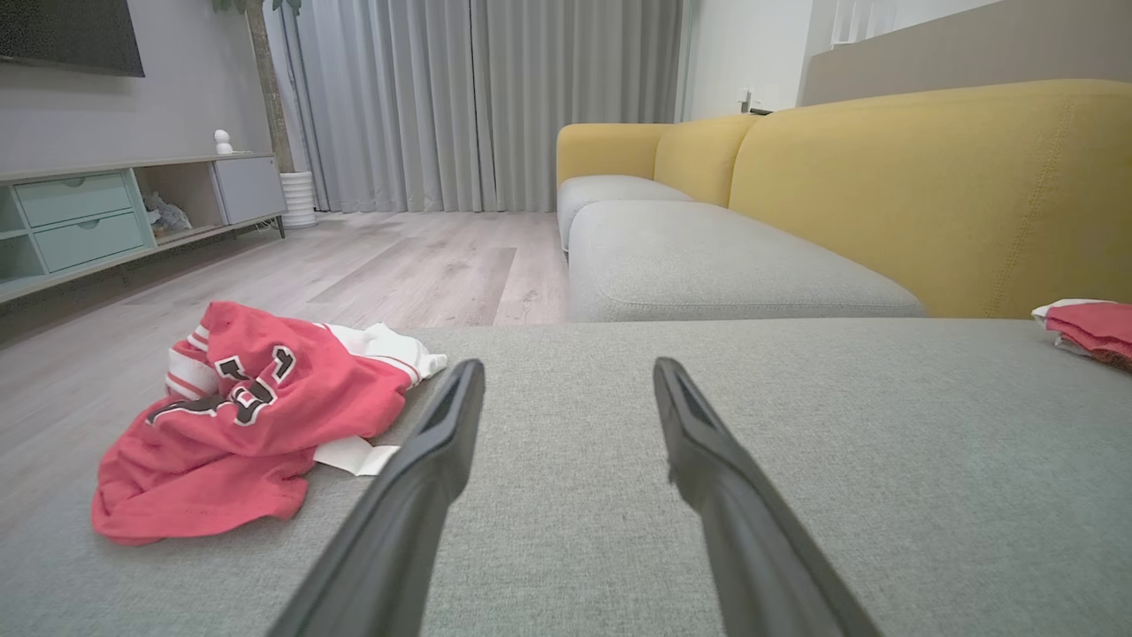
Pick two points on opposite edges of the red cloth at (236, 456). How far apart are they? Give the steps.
Actual size ≈ 15.8 cm
Edge pixels: (186, 536), (321, 325)
Size in pixels = sqrt((321 - 186)^2 + (536 - 325)^2) = 250 px
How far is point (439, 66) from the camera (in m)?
3.262
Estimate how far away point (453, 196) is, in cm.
365.1
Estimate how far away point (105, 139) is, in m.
1.847
